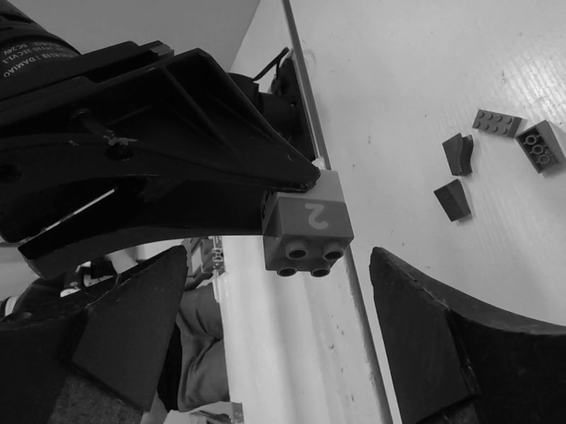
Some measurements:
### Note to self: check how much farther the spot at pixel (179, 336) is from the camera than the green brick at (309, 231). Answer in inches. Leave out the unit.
36.4

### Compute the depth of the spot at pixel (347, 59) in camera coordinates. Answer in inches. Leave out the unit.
17.9

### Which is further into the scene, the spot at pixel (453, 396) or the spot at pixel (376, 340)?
spot at pixel (376, 340)

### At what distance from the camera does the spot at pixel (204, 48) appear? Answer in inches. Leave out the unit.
30.8

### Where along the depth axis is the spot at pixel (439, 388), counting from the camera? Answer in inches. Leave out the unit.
3.1

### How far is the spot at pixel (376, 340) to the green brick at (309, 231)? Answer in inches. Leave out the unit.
12.4

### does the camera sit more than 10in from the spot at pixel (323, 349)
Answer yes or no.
yes

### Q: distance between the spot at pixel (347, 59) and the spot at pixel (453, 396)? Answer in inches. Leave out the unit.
17.8

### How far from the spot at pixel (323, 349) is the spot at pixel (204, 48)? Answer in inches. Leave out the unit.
26.7

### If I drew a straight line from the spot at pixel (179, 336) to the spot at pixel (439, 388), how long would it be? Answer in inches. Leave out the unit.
43.7

